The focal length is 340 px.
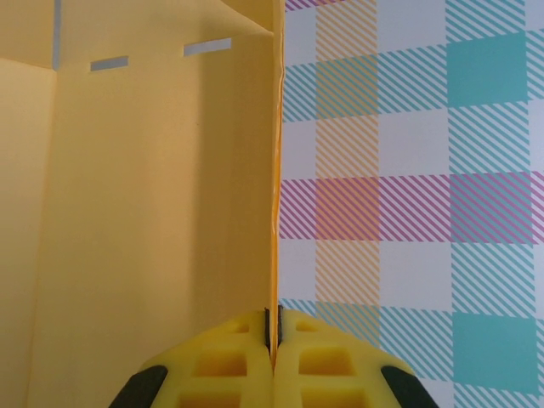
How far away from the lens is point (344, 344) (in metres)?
0.07

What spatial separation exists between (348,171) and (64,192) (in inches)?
14.48

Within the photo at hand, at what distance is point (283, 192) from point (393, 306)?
8.65 inches

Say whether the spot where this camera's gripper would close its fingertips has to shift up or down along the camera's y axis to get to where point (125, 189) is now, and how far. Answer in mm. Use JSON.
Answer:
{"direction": "up", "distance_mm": 43}

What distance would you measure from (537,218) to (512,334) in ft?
0.47

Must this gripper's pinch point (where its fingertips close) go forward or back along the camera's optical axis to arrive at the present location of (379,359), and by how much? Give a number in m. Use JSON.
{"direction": "back", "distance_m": 0.029}

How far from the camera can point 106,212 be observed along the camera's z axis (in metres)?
0.18

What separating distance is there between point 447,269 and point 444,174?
0.12 m

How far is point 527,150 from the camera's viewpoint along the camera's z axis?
1.323 feet

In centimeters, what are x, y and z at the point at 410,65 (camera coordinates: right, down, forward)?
(19.4, -19.0, 45.2)

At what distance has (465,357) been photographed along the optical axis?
16.30 inches

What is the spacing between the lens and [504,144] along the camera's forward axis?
411mm

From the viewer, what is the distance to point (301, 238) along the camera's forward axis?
0.49 m

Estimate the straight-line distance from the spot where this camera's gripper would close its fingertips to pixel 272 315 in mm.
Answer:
13

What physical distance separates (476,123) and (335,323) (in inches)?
12.74

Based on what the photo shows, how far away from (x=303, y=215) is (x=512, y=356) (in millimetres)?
308

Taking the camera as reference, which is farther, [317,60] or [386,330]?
[317,60]

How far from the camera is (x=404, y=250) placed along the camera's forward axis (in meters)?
0.44

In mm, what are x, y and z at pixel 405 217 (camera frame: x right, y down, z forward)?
(184, 16, 445)

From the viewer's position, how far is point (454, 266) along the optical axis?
423mm

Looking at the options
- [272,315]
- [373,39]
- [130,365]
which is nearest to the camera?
[272,315]

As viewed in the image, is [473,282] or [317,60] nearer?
[473,282]

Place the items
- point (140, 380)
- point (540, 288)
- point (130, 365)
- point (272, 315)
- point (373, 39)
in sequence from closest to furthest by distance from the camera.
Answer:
point (140, 380)
point (272, 315)
point (130, 365)
point (540, 288)
point (373, 39)

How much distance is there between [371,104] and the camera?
46.7cm

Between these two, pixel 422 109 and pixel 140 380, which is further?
pixel 422 109

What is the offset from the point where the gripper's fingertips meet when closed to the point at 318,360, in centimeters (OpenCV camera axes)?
(0.9, -0.2, -2.3)

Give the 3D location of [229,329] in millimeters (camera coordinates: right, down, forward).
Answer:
(-9, 29, 78)
